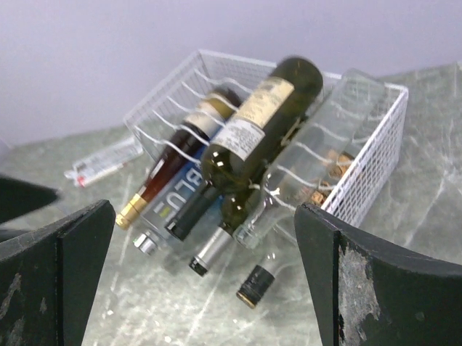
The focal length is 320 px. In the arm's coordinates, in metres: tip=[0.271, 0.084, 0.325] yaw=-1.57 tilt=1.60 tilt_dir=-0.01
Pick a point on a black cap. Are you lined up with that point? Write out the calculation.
Black cap: at (260, 280)
Going straight down, the gripper lands: below the picture
Offset right in the picture: about -0.023 m
Offset up in the picture: about 0.071 m
Picture right, in the arm's axes = (cos(yaw), sin(yaw)) = (cos(-1.57), sin(-1.57)) = (0.001, -1.000)
Picture up, in the arm's axes = (-sin(yaw), cos(yaw)) = (1.000, 0.001)
Move = offset right * picture right + offset up * picture up = -0.023 * (0.001, -1.000) + 0.071 * (1.000, 0.001) = (0.071, 0.023) m
Goal = tip + move = (0.271, 0.084) + (0.071, 0.023) = (0.342, 0.107) m
Distance to move = sqrt(0.071^2 + 0.023^2) = 0.075 m
Lined up (within 0.02 m)? 0.075 >= 0.02, so no
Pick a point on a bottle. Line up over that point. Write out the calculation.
Bottle: at (270, 113)
Going straight down, the gripper lands: below the picture
Offset right in the picture: about 0.030 m
Offset up in the picture: about 0.229 m
Picture right, in the arm's axes = (cos(yaw), sin(yaw)) = (cos(-1.57), sin(-1.57)) = (0.001, -1.000)
Picture up, in the arm's axes = (-sin(yaw), cos(yaw)) = (1.000, 0.001)
Move = offset right * picture right + offset up * picture up = 0.030 * (0.001, -1.000) + 0.229 * (1.000, 0.001) = (0.229, -0.030) m
Goal = tip + move = (0.271, 0.084) + (0.229, -0.030) = (0.500, 0.054) m
Distance to move = sqrt(0.229^2 + (-0.030)^2) = 0.231 m
Lined up before the move (within 0.02 m)? 0.231 >= 0.02, so no
